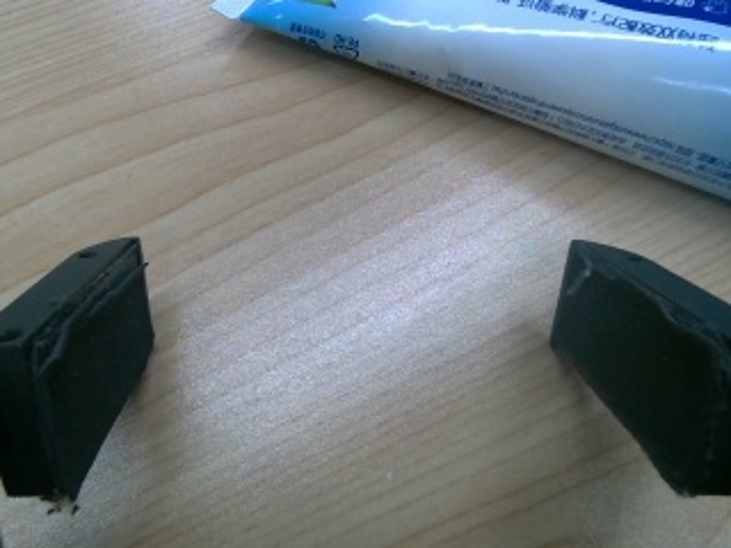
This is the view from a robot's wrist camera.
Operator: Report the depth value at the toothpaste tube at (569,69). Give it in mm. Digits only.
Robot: 111
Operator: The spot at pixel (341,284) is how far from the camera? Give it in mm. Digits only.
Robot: 109
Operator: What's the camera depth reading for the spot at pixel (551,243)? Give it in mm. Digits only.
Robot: 119
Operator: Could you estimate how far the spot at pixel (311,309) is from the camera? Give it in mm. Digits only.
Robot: 106
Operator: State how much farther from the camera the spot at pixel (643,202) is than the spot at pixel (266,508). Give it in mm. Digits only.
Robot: 37
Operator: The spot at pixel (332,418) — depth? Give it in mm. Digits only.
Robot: 97
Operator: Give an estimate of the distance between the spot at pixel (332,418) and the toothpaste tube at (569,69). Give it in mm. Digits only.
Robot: 90
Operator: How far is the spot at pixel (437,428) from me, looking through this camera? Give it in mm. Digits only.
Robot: 99
